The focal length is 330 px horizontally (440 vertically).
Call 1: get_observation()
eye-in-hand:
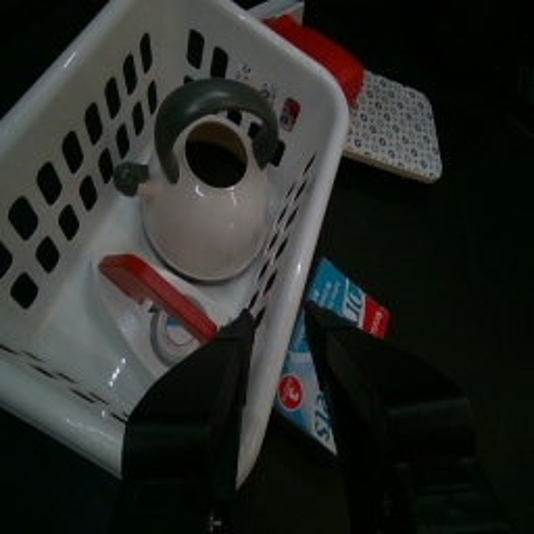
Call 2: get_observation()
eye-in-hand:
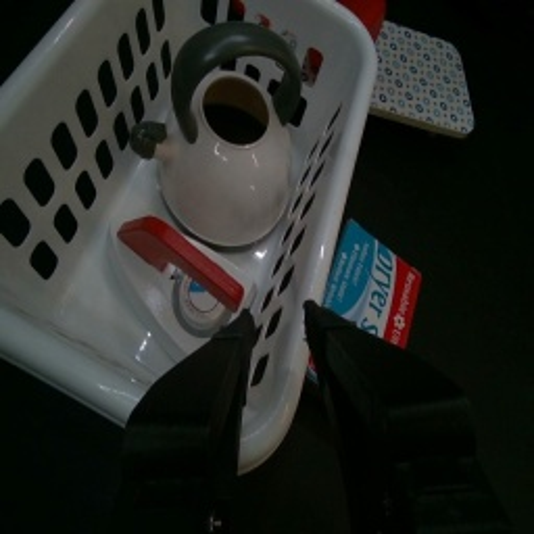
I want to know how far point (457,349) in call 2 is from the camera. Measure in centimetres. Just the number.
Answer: 30.7
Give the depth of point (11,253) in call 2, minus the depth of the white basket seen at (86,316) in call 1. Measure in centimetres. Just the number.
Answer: -6.5
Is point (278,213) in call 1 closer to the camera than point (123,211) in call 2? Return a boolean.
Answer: false
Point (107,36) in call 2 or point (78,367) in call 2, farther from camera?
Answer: point (107,36) in call 2
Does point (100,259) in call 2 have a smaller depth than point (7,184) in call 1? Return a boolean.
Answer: false
